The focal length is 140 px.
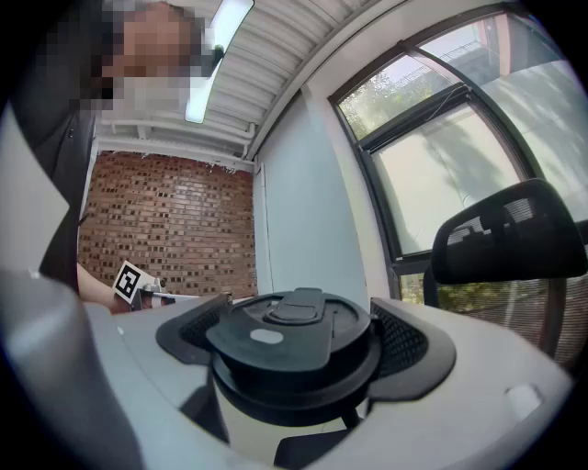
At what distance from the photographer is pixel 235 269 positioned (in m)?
1.50

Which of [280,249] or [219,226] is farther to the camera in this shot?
[219,226]

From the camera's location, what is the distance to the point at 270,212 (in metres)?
1.41

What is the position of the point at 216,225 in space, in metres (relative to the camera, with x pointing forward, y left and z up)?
(1.493, 0.942, 0.067)

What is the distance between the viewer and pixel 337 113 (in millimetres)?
1010

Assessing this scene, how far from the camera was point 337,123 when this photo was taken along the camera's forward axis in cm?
93.6

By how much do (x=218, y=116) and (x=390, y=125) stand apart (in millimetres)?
1933

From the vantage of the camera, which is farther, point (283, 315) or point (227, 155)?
point (227, 155)

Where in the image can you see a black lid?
(292, 341)

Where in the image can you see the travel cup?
(261, 434)

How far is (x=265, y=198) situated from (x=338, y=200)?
1.00 metres

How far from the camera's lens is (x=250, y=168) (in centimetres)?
200.1

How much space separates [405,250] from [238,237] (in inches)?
64.66

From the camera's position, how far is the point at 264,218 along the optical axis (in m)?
1.48

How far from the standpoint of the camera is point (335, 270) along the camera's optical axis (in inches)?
28.48

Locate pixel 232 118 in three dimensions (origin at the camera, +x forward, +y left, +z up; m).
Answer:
(1.464, 0.858, 1.500)

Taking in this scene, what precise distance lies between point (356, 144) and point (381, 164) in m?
0.25

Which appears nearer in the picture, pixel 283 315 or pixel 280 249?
pixel 283 315

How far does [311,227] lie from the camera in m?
0.90
